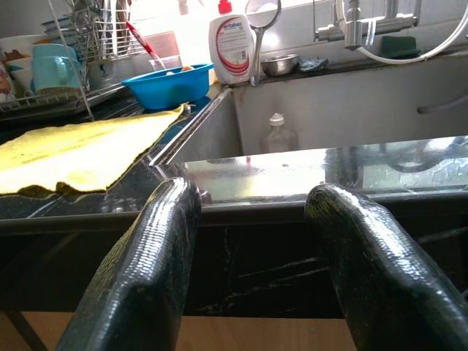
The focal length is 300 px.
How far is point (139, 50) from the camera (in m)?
0.66
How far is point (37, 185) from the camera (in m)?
0.27
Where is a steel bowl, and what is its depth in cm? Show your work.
Location: (276, 66)
Edge pixels: (262, 68), (298, 62)
Apparent span = √((298 − 262)² + (68 − 62)²) = 36 px
Actual span ≈ 7.8 cm
Distance from the camera = focal length × actual span / apparent span = 300 × 7.8 / 36 = 65.0 cm
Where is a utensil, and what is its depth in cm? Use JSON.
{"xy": [264, 21], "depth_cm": 63.0}
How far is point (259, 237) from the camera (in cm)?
19.3
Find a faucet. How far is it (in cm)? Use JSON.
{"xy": [393, 22], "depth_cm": 57.0}
